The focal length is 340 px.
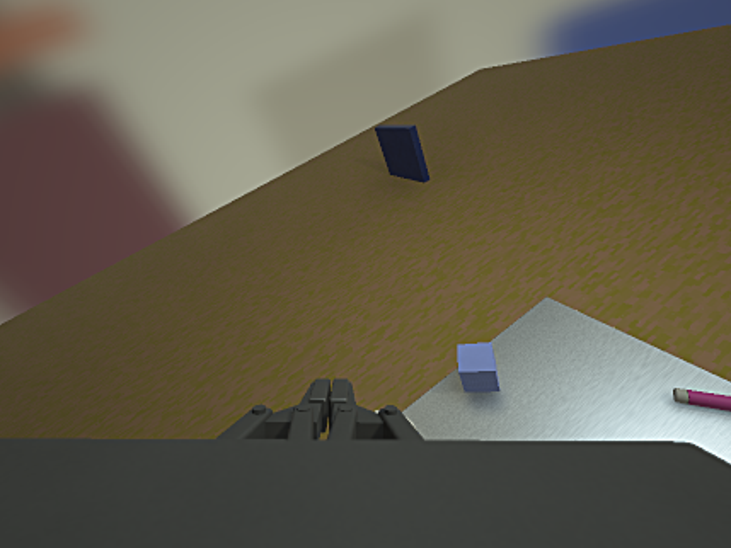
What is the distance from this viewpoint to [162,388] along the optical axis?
5.725ft

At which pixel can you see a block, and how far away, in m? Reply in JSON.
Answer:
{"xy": [477, 368], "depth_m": 0.457}

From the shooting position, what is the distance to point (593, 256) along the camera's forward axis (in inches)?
56.65

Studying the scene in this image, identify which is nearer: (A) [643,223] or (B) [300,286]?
(A) [643,223]

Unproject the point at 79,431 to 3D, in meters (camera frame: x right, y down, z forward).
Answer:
(-1.465, 0.804, 1.710)

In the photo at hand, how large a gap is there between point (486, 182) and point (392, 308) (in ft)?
4.03

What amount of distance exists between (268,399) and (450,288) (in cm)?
94.6

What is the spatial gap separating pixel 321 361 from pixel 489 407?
112.7 cm

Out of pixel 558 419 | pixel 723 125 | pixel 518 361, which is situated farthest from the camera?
pixel 723 125

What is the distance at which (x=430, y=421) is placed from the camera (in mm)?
473

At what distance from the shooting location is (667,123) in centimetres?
205.7

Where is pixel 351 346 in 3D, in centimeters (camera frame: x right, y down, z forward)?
(-6.1, 32.1, 151.5)

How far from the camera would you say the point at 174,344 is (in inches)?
80.35

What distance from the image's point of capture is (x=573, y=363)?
18.43 inches

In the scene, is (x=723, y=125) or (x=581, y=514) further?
(x=723, y=125)

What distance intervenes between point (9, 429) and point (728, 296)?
3.45m

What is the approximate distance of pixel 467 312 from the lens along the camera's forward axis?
56.58 inches

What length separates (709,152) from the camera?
67.14 inches
